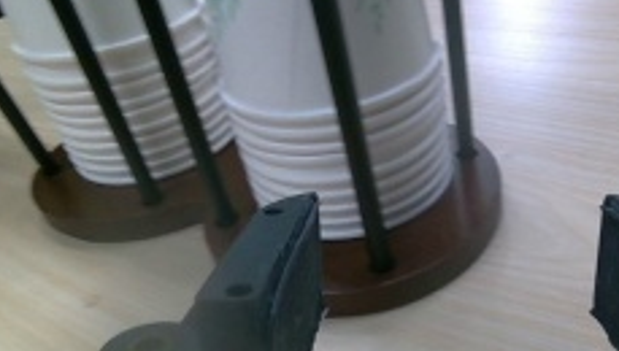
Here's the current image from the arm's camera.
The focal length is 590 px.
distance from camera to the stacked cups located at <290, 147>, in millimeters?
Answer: 176
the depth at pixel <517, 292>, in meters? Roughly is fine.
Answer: 0.17
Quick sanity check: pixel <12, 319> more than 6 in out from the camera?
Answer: yes
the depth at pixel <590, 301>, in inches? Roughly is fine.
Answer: 6
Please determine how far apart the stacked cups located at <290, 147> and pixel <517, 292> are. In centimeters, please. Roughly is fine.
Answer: 8
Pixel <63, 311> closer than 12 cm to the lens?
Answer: no
